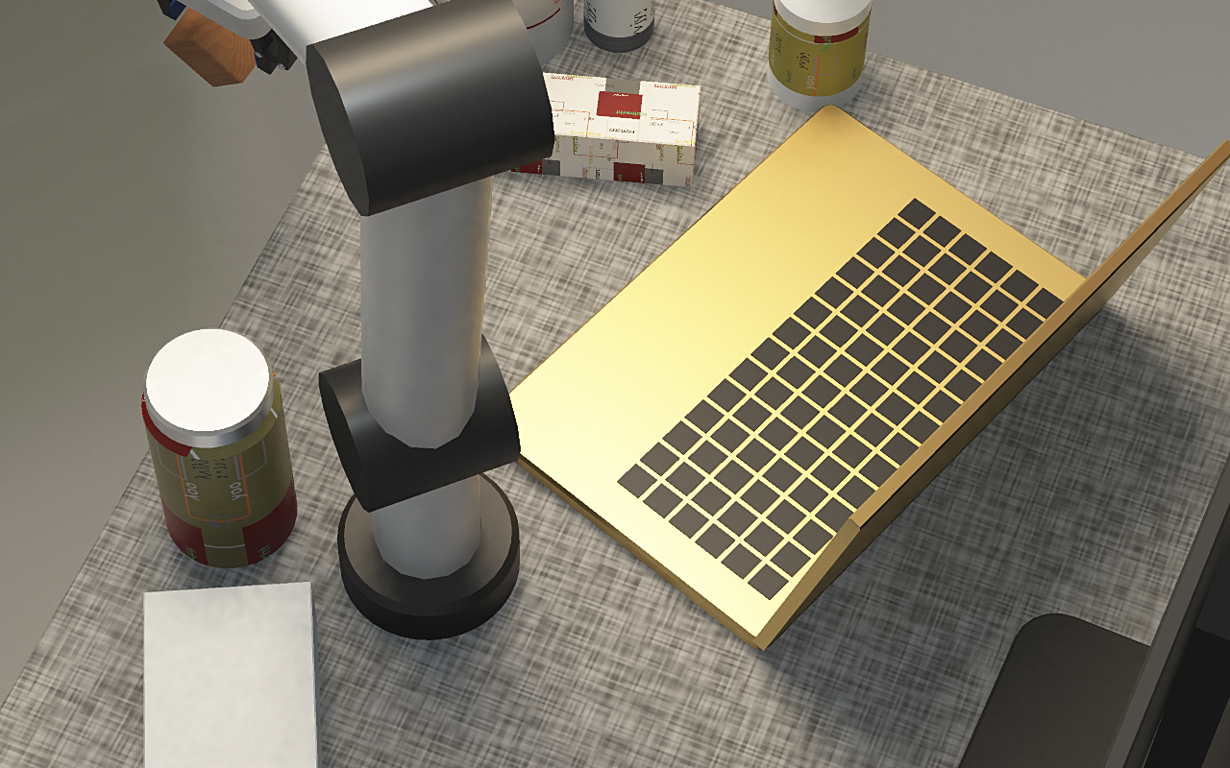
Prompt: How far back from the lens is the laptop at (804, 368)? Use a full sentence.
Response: The camera depth at the laptop at (804, 368) is 1.73 meters.

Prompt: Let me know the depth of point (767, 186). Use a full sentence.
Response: The distance between the camera and point (767, 186) comes out to 1.80 meters.

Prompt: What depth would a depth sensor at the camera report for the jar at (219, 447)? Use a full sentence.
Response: From the lens, the jar at (219, 447) is about 1.57 meters away.

